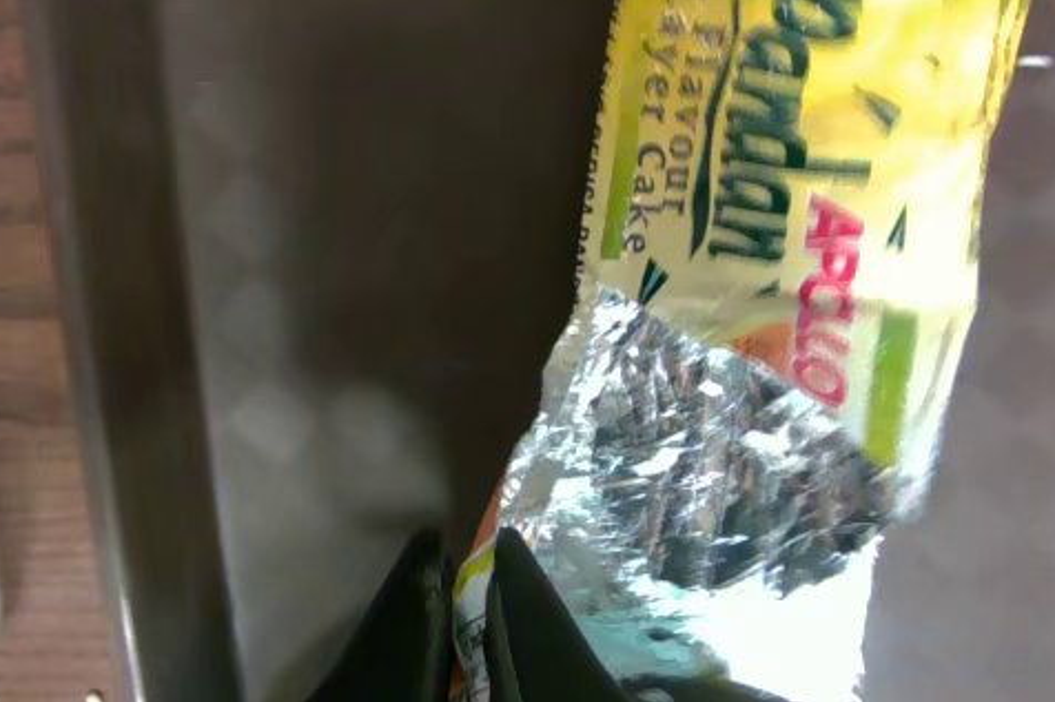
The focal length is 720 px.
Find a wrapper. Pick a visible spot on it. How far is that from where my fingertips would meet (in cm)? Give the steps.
Where the fingertips would meet: at (459, 563), depth ≈ 9.5 cm
Wrapper: at (730, 450), depth ≈ 9.3 cm
Forward = object depth − fingertip depth = 9.3 − 9.5 = -0.2 cm
Right of the fingertips ≈ 3.5 cm
Down from the fingertips ≈ -1.5 cm
Distance = √(forward² + right² + down²) = √((-0.2)² + 3.5² + (-1.5)²) = 3.8 cm
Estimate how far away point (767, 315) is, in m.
0.09
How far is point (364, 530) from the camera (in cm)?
12.6
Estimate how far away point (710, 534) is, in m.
0.09
